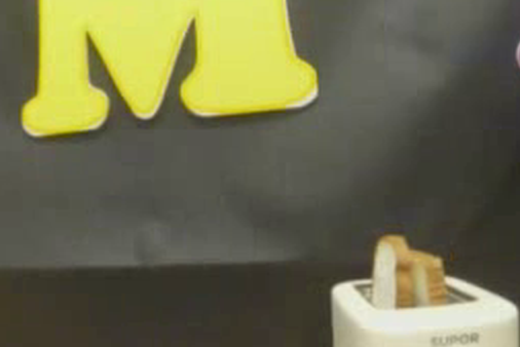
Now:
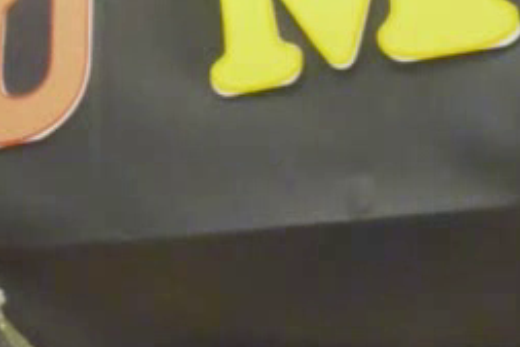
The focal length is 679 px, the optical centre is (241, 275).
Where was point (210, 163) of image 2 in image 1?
[14, 199]
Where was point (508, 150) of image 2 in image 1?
[293, 208]
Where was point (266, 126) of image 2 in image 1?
[69, 167]
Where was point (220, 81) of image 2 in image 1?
[30, 120]
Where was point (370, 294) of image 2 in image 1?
[153, 334]
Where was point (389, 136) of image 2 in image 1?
[182, 186]
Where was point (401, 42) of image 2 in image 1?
[202, 96]
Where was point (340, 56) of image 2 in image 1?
[143, 106]
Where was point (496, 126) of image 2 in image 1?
[282, 182]
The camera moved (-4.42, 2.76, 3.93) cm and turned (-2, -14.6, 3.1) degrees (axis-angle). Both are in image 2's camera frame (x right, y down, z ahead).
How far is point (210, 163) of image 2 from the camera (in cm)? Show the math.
In image 1: (14, 199)
Lens distortion: too large to triangulate
Depth by eye: about 81.3 cm
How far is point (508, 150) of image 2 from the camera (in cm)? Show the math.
In image 1: (293, 208)
Lens distortion: too large to triangulate
Depth by eye: about 65.4 cm
